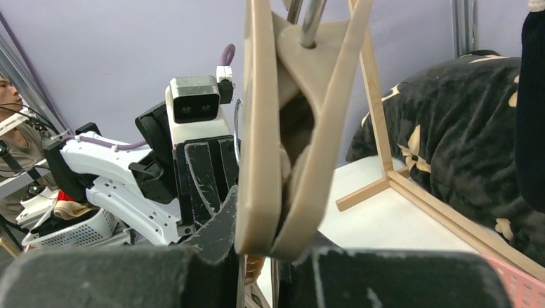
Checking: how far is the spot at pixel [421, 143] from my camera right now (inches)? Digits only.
24.2
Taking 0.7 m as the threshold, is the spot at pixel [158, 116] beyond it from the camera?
No.
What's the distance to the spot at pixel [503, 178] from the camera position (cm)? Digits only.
44.3
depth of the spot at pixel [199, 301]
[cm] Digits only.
3.4
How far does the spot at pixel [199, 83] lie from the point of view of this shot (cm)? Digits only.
27.1
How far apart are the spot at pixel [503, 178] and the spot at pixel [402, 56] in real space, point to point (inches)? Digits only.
17.8
